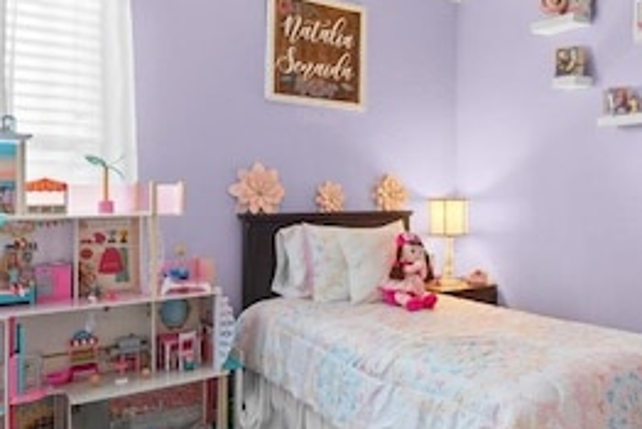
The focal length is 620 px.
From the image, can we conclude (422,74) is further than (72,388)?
Yes

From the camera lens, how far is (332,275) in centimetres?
352

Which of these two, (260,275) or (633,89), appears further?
(260,275)

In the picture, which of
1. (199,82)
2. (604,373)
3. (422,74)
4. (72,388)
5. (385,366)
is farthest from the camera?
(422,74)

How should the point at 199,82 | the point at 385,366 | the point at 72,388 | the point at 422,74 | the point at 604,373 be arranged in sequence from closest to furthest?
the point at 604,373
the point at 385,366
the point at 72,388
the point at 199,82
the point at 422,74

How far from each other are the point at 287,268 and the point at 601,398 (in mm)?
2104

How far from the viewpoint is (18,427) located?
316 centimetres

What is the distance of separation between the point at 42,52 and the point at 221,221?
1.22 metres

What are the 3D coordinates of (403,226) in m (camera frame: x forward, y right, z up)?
(4.21, 0.60, -0.08)

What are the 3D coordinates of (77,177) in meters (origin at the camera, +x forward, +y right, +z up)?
(3.37, -1.15, 0.19)

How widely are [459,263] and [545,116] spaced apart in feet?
4.25

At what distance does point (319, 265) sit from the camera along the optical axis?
3.55m

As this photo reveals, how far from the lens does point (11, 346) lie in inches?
115

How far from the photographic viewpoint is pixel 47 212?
3017 mm

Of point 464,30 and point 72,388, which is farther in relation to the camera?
point 464,30

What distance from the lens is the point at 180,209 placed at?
322cm

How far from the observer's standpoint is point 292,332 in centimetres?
316

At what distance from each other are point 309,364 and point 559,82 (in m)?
2.17

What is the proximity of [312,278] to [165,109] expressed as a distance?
48.2 inches

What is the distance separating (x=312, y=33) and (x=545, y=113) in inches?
62.2

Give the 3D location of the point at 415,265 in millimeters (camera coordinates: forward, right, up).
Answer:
(3514, 573, -292)

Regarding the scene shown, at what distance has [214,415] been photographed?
3.47 metres

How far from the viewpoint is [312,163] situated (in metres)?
4.01
